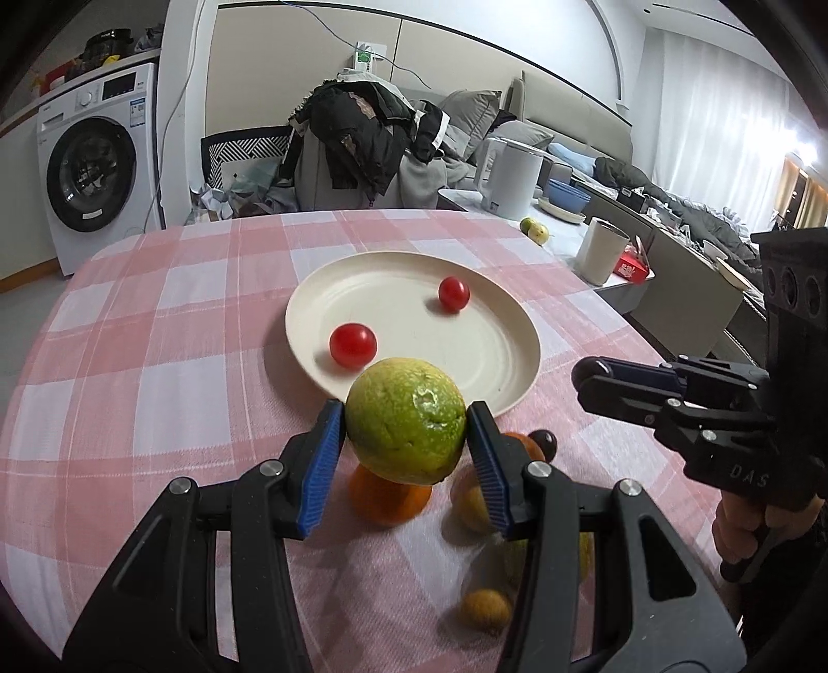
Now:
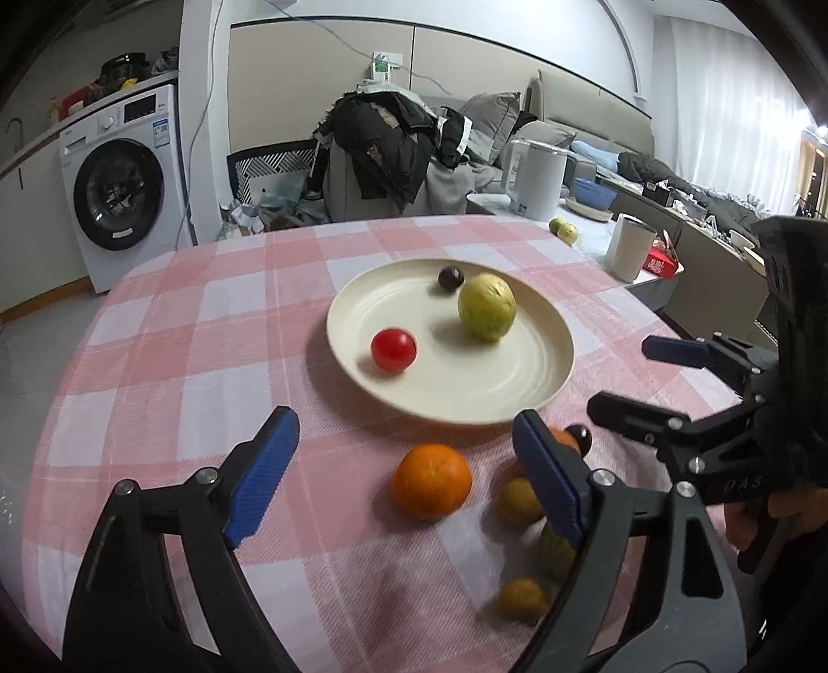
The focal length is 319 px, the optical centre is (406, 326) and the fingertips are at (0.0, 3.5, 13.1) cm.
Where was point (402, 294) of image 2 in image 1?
[365, 287]
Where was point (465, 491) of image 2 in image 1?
[424, 495]
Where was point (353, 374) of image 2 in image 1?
[310, 369]
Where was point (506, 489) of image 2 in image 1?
[468, 495]
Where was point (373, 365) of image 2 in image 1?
[331, 361]
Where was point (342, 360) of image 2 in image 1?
[299, 354]
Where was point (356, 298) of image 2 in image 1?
[318, 290]
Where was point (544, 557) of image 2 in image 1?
[507, 567]
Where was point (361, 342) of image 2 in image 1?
[321, 337]
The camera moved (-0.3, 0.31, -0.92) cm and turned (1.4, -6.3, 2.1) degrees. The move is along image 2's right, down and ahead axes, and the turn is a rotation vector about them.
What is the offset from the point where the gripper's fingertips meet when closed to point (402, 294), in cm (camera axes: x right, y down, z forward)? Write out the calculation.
In image 1: (365, 287)
Lens distortion: small
With the camera's turn undone = (365, 287) rotated by (-1.4, 6.3, -2.1) degrees = (399, 296)
Disparity in x = 399 - 402 = -3 px, too small to triangulate
Depth by eye ≈ 34.3 cm
Right of the camera = (x - centre x) * depth / focal length = (402 - 406) * 34.3 / 319 = -0.4 cm
Down from the camera = (y - centre y) * depth / focal length = (294 - 326) * 34.3 / 319 = -3.4 cm
From the fingertips = (right, down, depth) - fingertips = (-0.4, -3.4, 34.3) - (0.0, 3.5, 13.1) = (-0.4, -6.9, 21.2) cm
Between the fingers? no
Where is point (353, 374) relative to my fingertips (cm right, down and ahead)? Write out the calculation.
In image 1: (310, 369)
Lens distortion: small
With the camera's turn undone = (310, 369) rotated by (-1.4, 6.3, -2.1) degrees = (349, 379)
Disparity in y = 379 - 374 = 5 px, too small to triangulate
Depth by eye ≈ 22.1 cm
Right of the camera = (x - centre x) * depth / focal length = (353 - 406) * 22.1 / 319 = -3.7 cm
Down from the camera = (y - centre y) * depth / focal length = (374 - 326) * 22.1 / 319 = 3.3 cm
From the fingertips = (right, down, depth) - fingertips = (-3.7, 3.3, 22.1) - (0.0, 3.5, 13.1) = (-3.7, -0.2, 9.0) cm
Between the fingers? no
